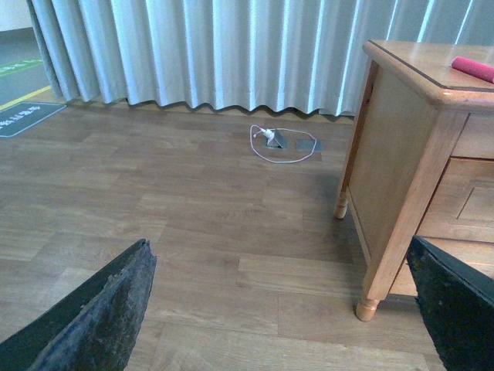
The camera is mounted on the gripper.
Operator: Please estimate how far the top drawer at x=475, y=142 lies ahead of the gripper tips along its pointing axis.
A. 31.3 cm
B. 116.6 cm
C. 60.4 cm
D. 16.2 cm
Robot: A.
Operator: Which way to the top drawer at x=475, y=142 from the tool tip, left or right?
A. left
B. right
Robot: B.
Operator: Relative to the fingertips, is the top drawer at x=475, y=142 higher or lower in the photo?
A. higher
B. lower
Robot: A.
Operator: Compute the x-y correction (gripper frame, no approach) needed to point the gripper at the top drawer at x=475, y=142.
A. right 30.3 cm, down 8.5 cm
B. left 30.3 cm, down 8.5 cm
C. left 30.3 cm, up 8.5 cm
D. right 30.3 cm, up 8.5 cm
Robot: A.
